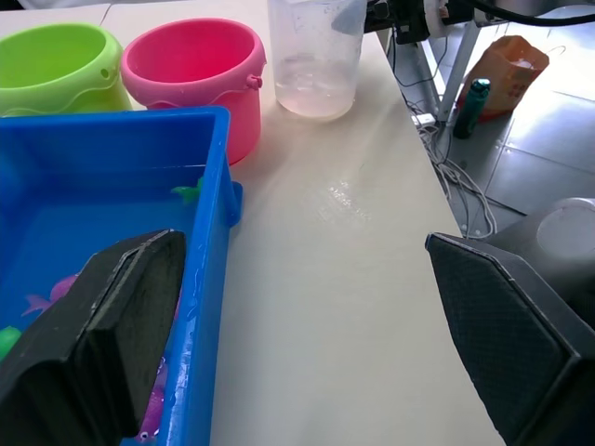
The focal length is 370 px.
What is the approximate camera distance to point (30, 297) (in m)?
0.25

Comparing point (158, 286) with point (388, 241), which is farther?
point (388, 241)

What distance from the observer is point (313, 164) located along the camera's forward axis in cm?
35.2

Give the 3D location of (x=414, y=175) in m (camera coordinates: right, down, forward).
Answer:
(0.109, -0.042, 0.339)

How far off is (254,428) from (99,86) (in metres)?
0.28

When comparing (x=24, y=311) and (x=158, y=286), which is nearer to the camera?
(x=158, y=286)

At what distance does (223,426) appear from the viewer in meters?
0.21

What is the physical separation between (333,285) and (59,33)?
1.159ft

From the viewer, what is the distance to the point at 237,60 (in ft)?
1.16

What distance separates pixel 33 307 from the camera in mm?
243

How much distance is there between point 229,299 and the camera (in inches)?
10.25

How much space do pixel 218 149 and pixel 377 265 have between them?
0.14 metres

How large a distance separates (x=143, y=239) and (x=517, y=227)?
0.47 meters

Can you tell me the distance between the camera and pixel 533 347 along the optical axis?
6.0cm

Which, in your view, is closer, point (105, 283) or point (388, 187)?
point (105, 283)

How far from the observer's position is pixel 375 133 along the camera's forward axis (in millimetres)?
380

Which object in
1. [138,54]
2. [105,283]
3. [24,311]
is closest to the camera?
[105,283]

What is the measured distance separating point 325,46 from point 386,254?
0.640ft

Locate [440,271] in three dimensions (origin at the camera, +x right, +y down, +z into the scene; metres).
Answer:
(0.036, 0.013, 0.091)

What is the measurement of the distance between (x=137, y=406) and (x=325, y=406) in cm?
17.3

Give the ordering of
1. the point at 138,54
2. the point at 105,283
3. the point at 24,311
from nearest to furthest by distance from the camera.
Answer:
the point at 105,283 → the point at 24,311 → the point at 138,54

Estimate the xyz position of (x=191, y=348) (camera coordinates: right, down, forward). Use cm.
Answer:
(-4.6, 5.5, 15.7)

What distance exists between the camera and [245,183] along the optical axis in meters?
0.34
